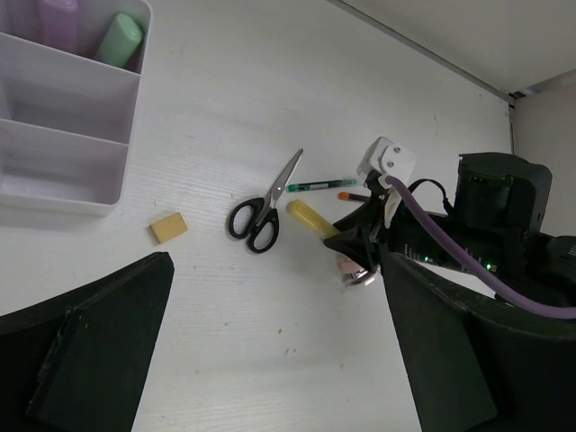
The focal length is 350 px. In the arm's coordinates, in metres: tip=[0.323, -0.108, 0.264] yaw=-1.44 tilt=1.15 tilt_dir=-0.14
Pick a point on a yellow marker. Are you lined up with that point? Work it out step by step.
Yellow marker: pixel (297, 209)
Spot straight below the gripper: (159, 276)
Gap right in the image ≈ 0.161 m
Gap up in the image ≈ 0.086 m
Image right, in the arm's axes = (cos(yaw), sin(yaw)) = (cos(-1.44), sin(-1.44)) = (0.130, -0.991)
Image up, in the arm's axes = (-sin(yaw), cos(yaw)) = (0.991, 0.130)
Move = gap right · image right + gap up · image up = 0.161 · (0.130, -0.991) + 0.086 · (0.991, 0.130) = (0.106, -0.148) m
Goal = tip + move = (0.323, -0.108) + (0.106, -0.148) = (0.429, -0.256) m
Length of the move = √(0.106² + (-0.148)²) = 0.182 m
Lined up (within 0.02 m)? 0.182 ≥ 0.02, so no
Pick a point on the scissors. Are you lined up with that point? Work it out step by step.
Scissors: pixel (263, 211)
Spot straight below the gripper: (159, 276)
Gap right in the image ≈ 0.115 m
Gap up in the image ≈ 0.080 m
Image right, in the arm's axes = (cos(yaw), sin(yaw)) = (cos(-1.44), sin(-1.44)) = (0.130, -0.991)
Image up, in the arm's axes = (-sin(yaw), cos(yaw)) = (0.991, 0.130)
Move = gap right · image right + gap up · image up = 0.115 · (0.130, -0.991) + 0.080 · (0.991, 0.130) = (0.094, -0.104) m
Goal = tip + move = (0.323, -0.108) + (0.094, -0.104) = (0.417, -0.212) m
Length of the move = √(0.094² + (-0.104)²) = 0.140 m
Lined up (within 0.02 m)? 0.140 ≥ 0.02, so no
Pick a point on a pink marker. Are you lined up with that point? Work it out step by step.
Pink marker: pixel (58, 29)
Spot straight below the gripper: (159, 276)
Gap right in the image ≈ -0.102 m
Gap up in the image ≈ 0.180 m
Image right, in the arm's axes = (cos(yaw), sin(yaw)) = (cos(-1.44), sin(-1.44)) = (0.130, -0.991)
Image up, in the arm's axes = (-sin(yaw), cos(yaw)) = (0.991, 0.130)
Move = gap right · image right + gap up · image up = -0.102 · (0.130, -0.991) + 0.180 · (0.991, 0.130) = (0.165, 0.124) m
Goal = tip + move = (0.323, -0.108) + (0.165, 0.124) = (0.488, 0.016) m
Length of the move = √(0.165² + 0.124²) = 0.206 m
Lined up (within 0.02 m)? 0.206 ≥ 0.02, so no
